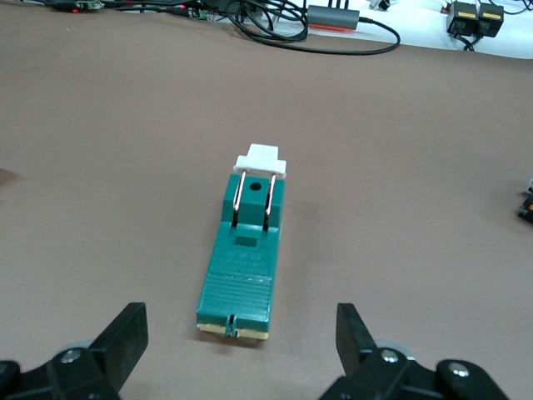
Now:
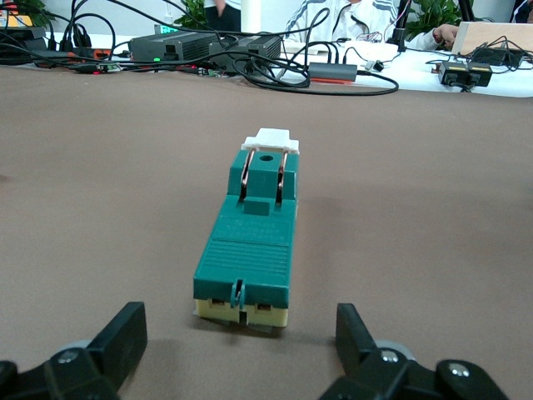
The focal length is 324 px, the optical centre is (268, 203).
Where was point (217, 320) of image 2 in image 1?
[214, 333]
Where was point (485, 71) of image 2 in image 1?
[496, 19]
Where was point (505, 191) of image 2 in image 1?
[471, 195]
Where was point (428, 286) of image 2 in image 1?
[382, 300]
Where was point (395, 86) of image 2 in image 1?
[396, 40]
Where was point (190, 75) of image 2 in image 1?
[179, 18]
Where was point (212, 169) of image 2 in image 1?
[207, 164]
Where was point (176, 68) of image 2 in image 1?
[163, 9]
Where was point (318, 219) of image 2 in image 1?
[301, 228]
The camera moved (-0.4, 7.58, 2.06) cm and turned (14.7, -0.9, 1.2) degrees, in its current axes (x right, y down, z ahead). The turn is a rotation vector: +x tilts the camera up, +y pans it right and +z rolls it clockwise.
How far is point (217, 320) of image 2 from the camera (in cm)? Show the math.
Same point in image 1: (214, 333)
Lens distortion: small
With the camera's turn undone = (214, 333) rotated by (-14.7, 0.9, -1.2) degrees = (215, 444)
Disparity in y = 444 - 320 = 124 px
Pixels from centre = 444 - 203 = 241 px
Depth = (focal length * move down - pixels from centre * move ahead) / disparity = (324 * 7.58 - 241 * 2.06) / 124 = (2455.92 - 496.46) / 124 = 1959.46 / 124 = 15.8 cm
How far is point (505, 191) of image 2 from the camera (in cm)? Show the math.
Same point in image 1: (471, 195)
Lens distortion: small
With the camera's turn undone = (471, 195) rotated by (-14.7, 0.9, -1.2) degrees = (484, 275)
Disparity in y = 275 - 191 = 84 px
Pixels from centre = 275 - 203 = 72 px
Depth = (focal length * move down - pixels from centre * move ahead) / disparity = (324 * 7.58 - 72 * 2.06) / 84 = (2455.92 - 148.32) / 84 = 2307.6 / 84 = 27.5 cm
